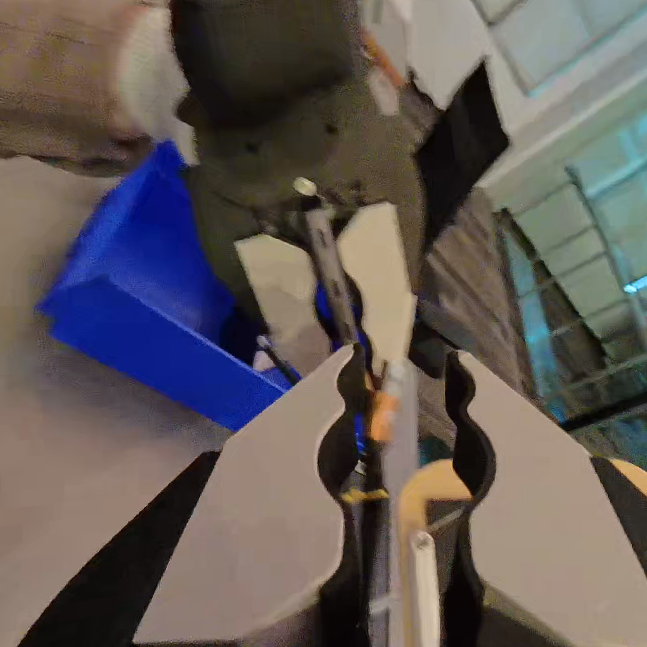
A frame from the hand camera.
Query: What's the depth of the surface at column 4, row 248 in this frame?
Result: Roughly 455 mm.
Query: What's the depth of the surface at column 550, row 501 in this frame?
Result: Roughly 74 mm.
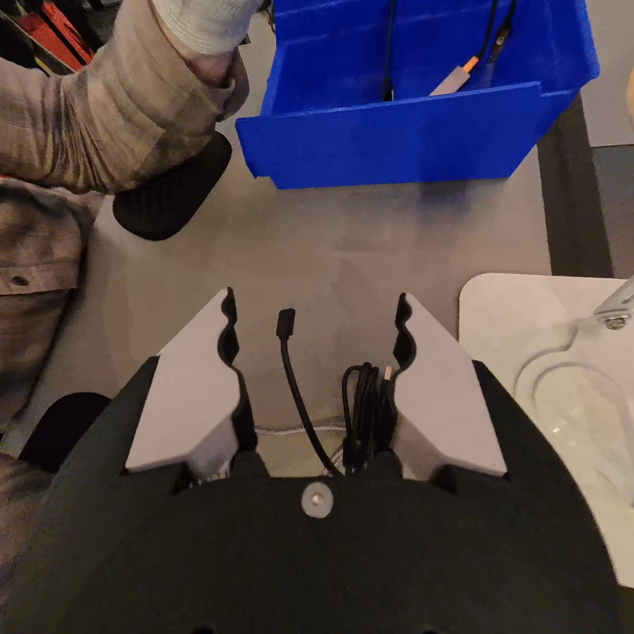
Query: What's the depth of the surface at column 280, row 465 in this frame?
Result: Roughly 246 mm.
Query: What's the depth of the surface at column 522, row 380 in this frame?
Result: Roughly 221 mm.
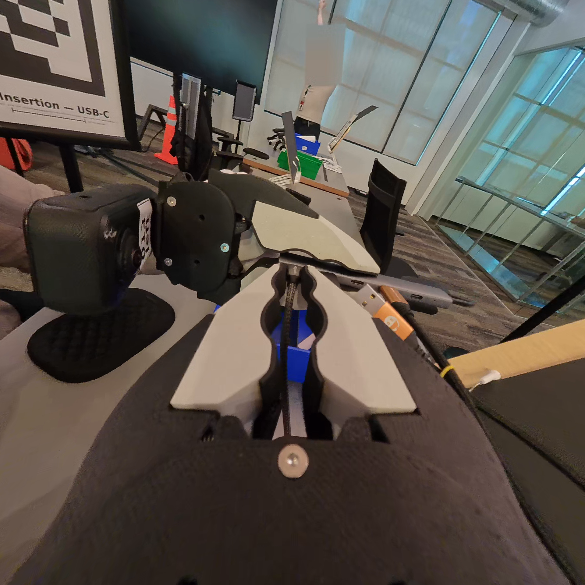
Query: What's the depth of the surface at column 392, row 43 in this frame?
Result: Roughly 3694 mm.
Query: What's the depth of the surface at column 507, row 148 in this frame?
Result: Roughly 4234 mm.
